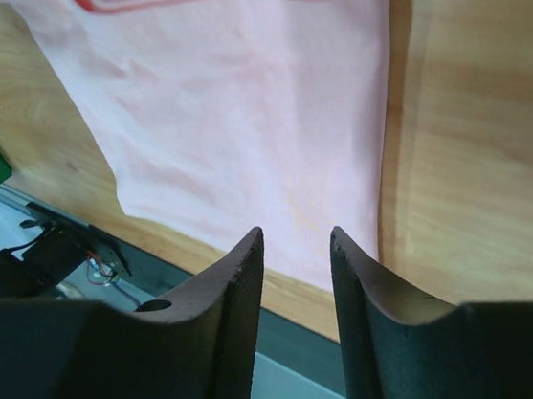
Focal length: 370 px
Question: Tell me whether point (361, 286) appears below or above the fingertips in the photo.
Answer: below

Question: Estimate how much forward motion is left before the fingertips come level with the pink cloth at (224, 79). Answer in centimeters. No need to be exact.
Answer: 7 cm

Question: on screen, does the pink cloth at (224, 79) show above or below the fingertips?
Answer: above

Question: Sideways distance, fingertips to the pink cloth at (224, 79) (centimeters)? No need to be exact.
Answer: 4 cm to the left

